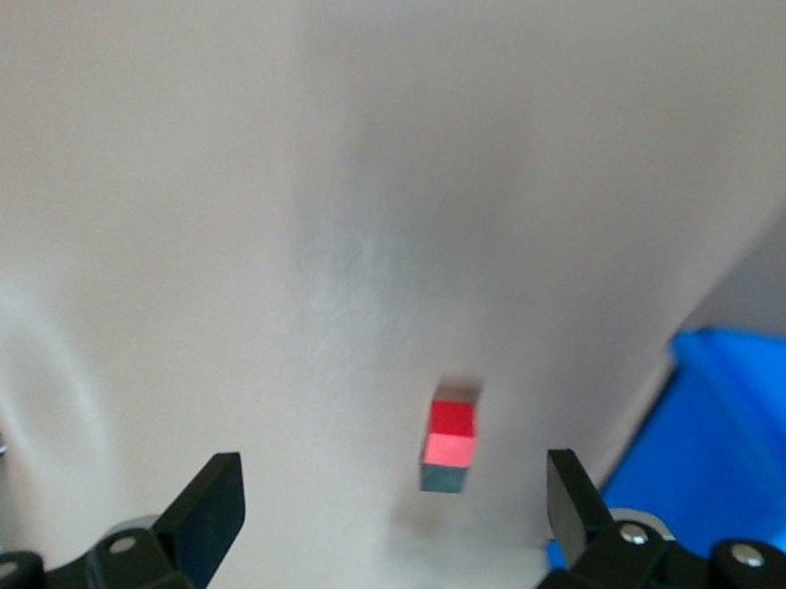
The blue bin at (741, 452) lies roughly 26.7 cm from the fingertips.
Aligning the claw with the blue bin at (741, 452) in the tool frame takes 20.9 cm right and 7.3 cm down.
